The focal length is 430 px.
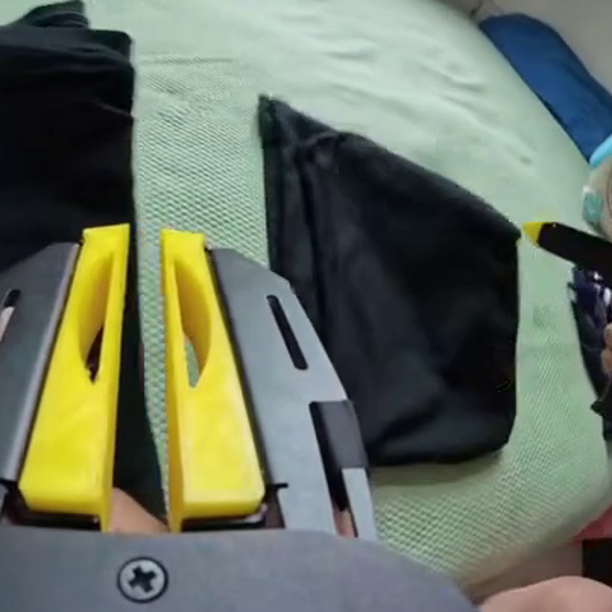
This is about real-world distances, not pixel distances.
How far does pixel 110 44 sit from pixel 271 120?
1.204 ft

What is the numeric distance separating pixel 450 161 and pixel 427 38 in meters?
0.78

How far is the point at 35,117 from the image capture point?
22.7 cm

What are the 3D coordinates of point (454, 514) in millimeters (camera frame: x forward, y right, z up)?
(501, 197, -251)

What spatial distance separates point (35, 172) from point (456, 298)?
527 millimetres

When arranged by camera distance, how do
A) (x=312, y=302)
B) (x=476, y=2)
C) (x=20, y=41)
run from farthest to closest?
1. (x=476, y=2)
2. (x=312, y=302)
3. (x=20, y=41)

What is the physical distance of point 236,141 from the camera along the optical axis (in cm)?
55.7

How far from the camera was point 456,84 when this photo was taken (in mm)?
1174

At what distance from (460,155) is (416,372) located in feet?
1.85

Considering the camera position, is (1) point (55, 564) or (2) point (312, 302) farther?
(2) point (312, 302)

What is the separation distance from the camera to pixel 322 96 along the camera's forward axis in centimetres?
73.1

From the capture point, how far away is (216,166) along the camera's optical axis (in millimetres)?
518

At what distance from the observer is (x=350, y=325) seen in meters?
0.53

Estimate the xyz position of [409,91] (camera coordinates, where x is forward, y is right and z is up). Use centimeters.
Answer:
(94.2, 27.0, 48.1)

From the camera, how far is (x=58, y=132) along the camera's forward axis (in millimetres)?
237

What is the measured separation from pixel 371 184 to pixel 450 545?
1.540 feet

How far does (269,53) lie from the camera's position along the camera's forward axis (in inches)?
28.87

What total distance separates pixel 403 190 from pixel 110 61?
16.98 inches

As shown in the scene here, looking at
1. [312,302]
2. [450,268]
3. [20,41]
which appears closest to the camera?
[20,41]

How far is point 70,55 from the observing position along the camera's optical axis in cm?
23.3

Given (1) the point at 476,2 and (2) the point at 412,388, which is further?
(1) the point at 476,2

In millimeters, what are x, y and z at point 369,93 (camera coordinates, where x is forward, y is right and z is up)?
(831, 154, 424)

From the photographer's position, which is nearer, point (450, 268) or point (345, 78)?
point (450, 268)
